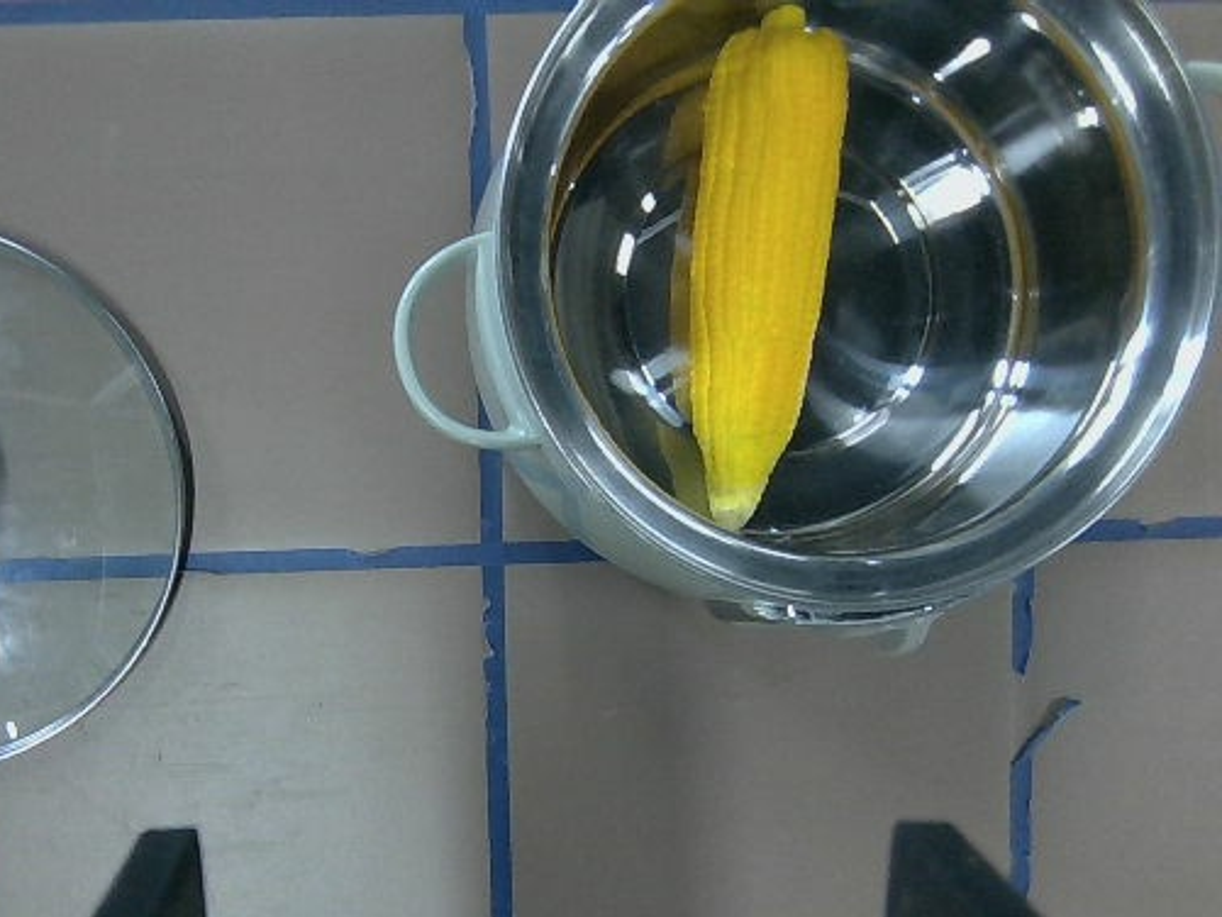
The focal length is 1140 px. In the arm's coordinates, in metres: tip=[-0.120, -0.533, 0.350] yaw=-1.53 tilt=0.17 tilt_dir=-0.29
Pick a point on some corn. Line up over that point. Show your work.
Corn: pixel (779, 79)
Spot straight below the gripper: (464, 635)
Offset right in the image ≈ 0.111 m
Offset up in the image ≈ 0.204 m
Image right, in the arm's axes = (cos(yaw), sin(yaw)) = (cos(-1.53), sin(-1.53)) = (0.041, -0.999)
Image up, in the arm's axes = (-sin(yaw), cos(yaw)) = (0.999, 0.041)
Move = offset right × image right + offset up × image up = 0.111 × (0.041, -0.999) + 0.204 × (0.999, 0.041) = (0.208, -0.103) m
Target = tip + move = (-0.120, -0.533) + (0.208, -0.103) = (0.088, -0.636) m
Distance to move = √(0.208² + (-0.103)²) = 0.232 m
Already lined up (within 0.02 m)? 0.232 ≥ 0.02, so no
